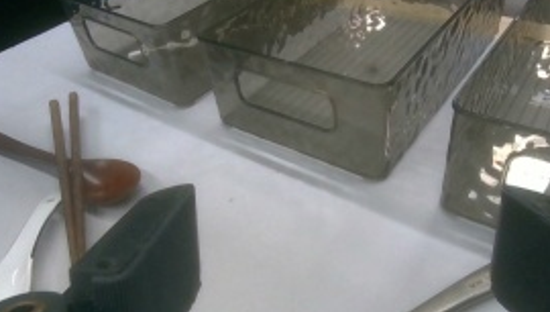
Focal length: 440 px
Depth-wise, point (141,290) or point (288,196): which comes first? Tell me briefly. That would be point (141,290).
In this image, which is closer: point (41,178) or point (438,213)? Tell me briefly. Looks like point (438,213).
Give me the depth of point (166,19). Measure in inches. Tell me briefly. Approximately 21.1 in.
